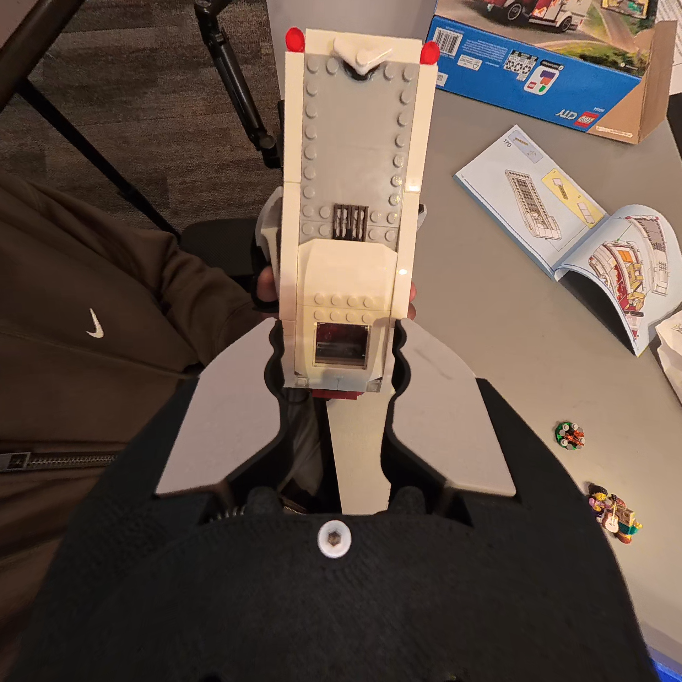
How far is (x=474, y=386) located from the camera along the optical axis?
0.290 ft

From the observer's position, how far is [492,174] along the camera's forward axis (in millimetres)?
395

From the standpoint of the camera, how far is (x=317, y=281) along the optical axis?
0.138m

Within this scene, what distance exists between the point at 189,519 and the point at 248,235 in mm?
469

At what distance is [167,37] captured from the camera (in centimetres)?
138.5

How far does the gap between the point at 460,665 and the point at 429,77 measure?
0.176 metres

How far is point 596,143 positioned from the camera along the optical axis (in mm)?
416

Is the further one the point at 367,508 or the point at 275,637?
the point at 367,508

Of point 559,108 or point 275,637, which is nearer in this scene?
point 275,637

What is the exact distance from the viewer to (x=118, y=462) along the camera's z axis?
6.6 centimetres

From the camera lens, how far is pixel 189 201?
1.286 meters

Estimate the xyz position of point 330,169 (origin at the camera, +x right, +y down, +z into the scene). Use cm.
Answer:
(-0.5, -7.8, 13.0)

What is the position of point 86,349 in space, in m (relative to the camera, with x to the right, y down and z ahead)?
(-0.208, 0.007, 0.234)

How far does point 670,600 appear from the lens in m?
0.334

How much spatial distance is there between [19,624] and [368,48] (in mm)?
365

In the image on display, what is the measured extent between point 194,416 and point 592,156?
59.7 centimetres

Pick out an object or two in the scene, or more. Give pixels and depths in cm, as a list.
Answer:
- brick model [350,147]: 12.8 cm
- blue cardboard box [535,74]: 36.4 cm
- red lamps [295,38]: 11.9 cm
- minifigure [612,517]: 32.5 cm
- open paper booklet [535,206]: 39.2 cm
- grey counter [498,332]: 37.0 cm

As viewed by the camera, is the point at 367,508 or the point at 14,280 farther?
the point at 367,508
